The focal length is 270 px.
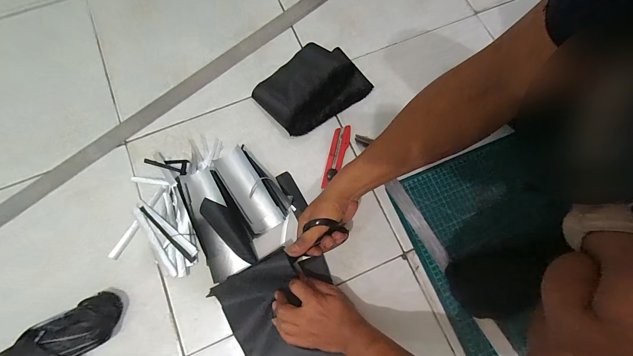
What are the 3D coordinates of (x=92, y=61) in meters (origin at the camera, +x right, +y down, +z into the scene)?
(-0.462, -0.240, 0.562)

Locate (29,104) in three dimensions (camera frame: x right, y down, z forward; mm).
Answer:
(-562, -144, 532)

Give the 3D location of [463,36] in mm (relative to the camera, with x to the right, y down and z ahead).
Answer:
(326, -314, 604)

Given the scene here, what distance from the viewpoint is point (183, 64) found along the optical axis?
1.862ft

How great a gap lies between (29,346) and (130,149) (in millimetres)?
331

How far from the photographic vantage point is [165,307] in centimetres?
45.1

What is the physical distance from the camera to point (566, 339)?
0.18 metres

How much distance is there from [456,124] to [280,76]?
351mm

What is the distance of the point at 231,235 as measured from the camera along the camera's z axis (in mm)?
465

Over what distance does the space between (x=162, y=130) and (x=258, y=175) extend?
0.22 meters

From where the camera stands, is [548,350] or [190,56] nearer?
[548,350]

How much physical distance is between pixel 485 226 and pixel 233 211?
44.6 centimetres

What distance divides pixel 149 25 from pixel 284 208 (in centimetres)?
49.1

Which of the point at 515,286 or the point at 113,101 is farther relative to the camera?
the point at 113,101

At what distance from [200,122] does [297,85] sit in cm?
20.3

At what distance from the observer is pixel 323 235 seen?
15.81 inches

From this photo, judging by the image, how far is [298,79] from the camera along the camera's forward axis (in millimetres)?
521

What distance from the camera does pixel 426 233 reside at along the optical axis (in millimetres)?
487

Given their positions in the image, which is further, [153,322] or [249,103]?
[249,103]

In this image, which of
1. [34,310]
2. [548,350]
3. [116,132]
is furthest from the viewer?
[116,132]

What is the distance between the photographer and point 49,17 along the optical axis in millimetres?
603

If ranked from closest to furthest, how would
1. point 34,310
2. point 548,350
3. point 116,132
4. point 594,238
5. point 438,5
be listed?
1. point 548,350
2. point 594,238
3. point 34,310
4. point 116,132
5. point 438,5

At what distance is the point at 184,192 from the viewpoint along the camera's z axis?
1.560 ft
